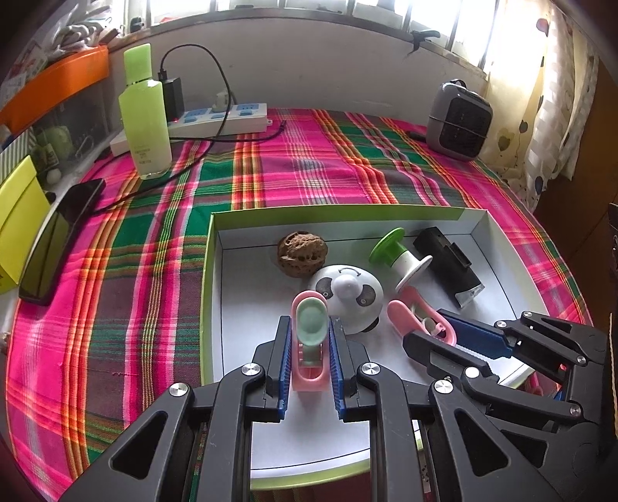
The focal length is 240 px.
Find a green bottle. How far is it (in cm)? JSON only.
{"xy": [142, 109], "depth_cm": 15.2}
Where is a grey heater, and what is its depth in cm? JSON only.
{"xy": [460, 119], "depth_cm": 27.5}
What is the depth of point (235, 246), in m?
0.16
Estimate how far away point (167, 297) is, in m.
0.14
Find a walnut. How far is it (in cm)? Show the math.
Position in the image: (301, 251)
Endpoints: (277, 254), (326, 254)
Size in the image = 326 - 277 = 49 px
Physical size ≈ 3.0 cm
Distance = focal length × physical size / size in the image = 240 × 3.0 / 49 = 14.7 cm
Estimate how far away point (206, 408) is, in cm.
6.2
